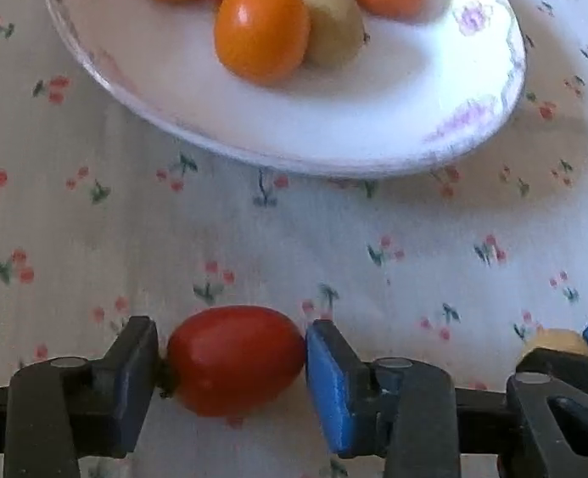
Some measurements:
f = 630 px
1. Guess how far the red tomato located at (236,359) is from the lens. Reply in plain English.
Looks like 0.144 m.
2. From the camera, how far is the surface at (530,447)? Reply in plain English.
0.082 m or so.
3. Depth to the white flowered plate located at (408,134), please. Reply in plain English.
The white flowered plate located at (408,134) sits about 0.224 m away.
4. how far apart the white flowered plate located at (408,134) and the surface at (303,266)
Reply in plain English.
Around 0.064 m, point to point.
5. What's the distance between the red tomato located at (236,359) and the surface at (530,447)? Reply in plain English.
Just about 0.077 m.
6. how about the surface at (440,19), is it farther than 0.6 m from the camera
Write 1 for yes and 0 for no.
0
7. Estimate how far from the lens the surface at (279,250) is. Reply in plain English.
Estimated at 0.201 m.
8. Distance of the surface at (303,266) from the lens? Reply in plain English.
Roughly 0.201 m.
